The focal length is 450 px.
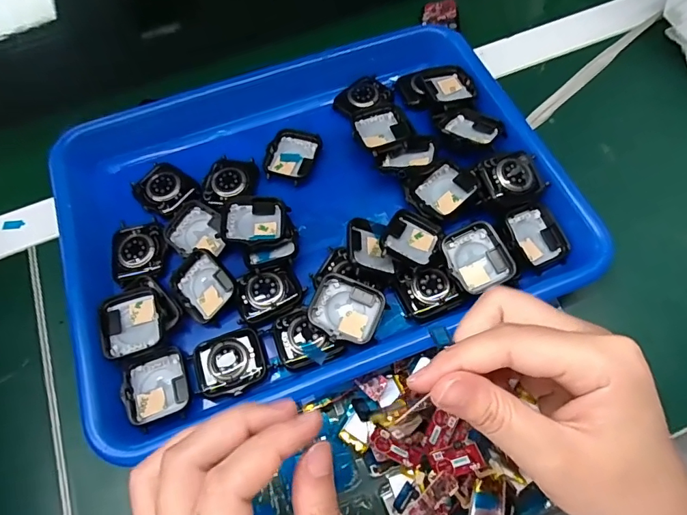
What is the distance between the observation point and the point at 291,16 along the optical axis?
1.131 m

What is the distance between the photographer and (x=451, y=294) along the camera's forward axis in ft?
0.930

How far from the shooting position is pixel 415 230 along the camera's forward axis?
0.309m

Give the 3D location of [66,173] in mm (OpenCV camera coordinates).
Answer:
(-196, -60, 320)

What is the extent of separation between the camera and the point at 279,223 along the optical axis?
0.311m

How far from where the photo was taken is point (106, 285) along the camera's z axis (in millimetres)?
297

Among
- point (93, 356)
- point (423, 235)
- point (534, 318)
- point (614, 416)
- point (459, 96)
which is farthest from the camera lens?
point (459, 96)

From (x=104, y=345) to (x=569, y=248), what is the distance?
0.301 m

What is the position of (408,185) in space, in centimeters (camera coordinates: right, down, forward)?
(4.6, -5.1, 32.2)

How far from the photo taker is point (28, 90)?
5.544 ft

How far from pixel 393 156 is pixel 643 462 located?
23.5 cm

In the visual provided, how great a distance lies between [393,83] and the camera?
37.3cm

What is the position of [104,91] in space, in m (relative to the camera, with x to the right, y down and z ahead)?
(-0.976, -0.680, 1.847)

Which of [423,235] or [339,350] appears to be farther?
[423,235]

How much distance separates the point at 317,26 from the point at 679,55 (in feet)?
3.085

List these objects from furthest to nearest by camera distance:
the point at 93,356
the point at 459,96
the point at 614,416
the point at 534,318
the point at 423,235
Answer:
1. the point at 459,96
2. the point at 423,235
3. the point at 93,356
4. the point at 534,318
5. the point at 614,416

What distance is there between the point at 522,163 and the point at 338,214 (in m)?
0.130

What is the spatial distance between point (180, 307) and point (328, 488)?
0.537 feet

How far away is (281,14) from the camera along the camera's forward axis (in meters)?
1.122

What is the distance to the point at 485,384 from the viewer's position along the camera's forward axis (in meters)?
0.178

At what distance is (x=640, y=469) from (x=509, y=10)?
1.051 metres

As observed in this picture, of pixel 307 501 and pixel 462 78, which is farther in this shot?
pixel 462 78

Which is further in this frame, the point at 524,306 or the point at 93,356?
the point at 93,356
